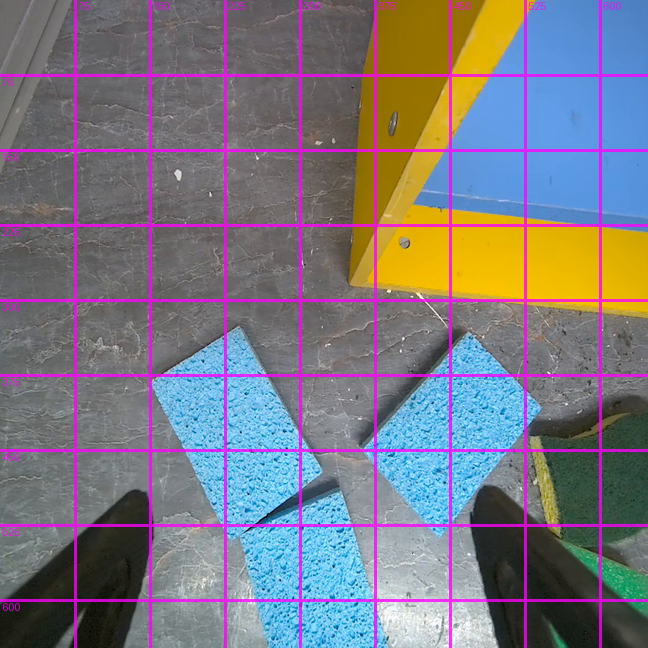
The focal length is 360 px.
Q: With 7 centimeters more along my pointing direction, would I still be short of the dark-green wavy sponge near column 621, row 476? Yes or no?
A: Yes
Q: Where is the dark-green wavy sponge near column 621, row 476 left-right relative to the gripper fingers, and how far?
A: 22.0 centimeters to the right, more or less.
